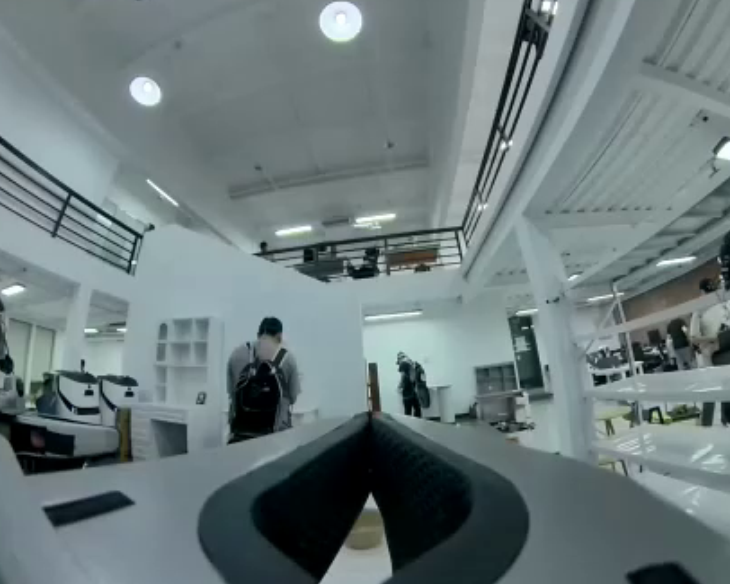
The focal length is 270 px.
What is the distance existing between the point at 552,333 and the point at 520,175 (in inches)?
54.50

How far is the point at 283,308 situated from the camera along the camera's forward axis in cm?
331.4

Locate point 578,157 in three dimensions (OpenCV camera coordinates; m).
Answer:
(1.580, -0.998, 1.553)

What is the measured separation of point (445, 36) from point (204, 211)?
5.93 meters

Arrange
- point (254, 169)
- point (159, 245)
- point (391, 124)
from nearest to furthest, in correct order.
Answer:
point (159, 245) → point (391, 124) → point (254, 169)

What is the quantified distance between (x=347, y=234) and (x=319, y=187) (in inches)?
57.99

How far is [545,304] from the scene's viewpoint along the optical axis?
77.00 inches

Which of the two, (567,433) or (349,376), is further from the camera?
(349,376)

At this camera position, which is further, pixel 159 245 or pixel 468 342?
pixel 468 342

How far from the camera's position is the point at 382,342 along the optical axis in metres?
5.24

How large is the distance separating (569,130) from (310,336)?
3134mm

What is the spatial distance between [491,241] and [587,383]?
1.97 metres

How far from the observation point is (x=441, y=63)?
10.727 feet

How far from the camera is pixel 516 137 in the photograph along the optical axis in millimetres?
1809

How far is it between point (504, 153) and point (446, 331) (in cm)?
343.8

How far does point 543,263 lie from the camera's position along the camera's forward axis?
2.06 meters

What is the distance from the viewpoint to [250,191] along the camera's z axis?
592.0cm

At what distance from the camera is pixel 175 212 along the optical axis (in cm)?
554.2

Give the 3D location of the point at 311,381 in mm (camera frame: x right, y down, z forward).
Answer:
(-612, 1035, 3020)

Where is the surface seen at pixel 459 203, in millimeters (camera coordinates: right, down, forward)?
(2066, -1934, 5565)

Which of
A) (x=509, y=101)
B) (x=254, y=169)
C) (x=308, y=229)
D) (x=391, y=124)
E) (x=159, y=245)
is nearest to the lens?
(x=509, y=101)

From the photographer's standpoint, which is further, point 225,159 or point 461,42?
point 225,159

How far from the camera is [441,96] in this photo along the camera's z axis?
378.1cm
